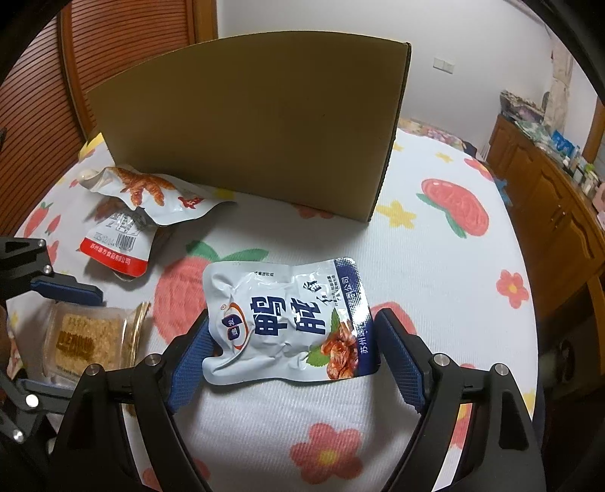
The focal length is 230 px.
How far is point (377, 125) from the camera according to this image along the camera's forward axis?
0.102 metres

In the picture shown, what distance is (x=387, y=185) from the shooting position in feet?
0.629

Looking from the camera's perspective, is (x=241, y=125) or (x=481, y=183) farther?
(x=481, y=183)

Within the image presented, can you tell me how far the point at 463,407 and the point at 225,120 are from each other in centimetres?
22.5

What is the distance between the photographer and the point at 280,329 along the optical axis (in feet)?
0.323

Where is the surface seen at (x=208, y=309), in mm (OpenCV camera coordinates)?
(-41, 27, 101)

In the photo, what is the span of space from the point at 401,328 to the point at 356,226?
8.6 centimetres

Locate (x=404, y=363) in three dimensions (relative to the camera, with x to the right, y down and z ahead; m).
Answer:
(0.042, 0.044, 0.076)

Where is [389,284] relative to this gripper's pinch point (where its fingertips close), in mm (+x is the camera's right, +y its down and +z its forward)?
(55, -16, 3)

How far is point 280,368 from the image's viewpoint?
9.8cm

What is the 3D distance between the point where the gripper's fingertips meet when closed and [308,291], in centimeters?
2.4

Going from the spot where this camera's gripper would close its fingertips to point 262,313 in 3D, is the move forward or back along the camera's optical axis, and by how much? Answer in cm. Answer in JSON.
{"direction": "back", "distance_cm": 3.0}

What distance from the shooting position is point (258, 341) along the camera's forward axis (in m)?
0.096

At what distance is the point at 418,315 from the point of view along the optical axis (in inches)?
4.66

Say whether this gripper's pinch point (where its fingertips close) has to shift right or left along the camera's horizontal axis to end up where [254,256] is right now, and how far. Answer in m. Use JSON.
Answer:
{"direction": "left", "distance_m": 0.028}

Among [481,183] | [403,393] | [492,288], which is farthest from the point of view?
[481,183]

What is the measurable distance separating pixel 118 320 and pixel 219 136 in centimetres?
13.4

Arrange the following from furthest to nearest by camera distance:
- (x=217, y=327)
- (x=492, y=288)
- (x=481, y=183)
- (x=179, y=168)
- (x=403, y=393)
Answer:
(x=481, y=183) > (x=179, y=168) > (x=492, y=288) > (x=217, y=327) > (x=403, y=393)

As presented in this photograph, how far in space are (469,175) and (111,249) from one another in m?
0.364

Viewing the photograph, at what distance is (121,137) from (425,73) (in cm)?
203.8

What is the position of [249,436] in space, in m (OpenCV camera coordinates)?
(-0.022, 0.087, 0.082)

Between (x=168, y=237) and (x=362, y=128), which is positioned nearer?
(x=362, y=128)

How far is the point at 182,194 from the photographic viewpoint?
0.500ft

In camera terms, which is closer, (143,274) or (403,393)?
(403,393)

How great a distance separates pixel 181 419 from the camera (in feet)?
0.275

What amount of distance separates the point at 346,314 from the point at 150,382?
0.092m

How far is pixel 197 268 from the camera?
139 millimetres
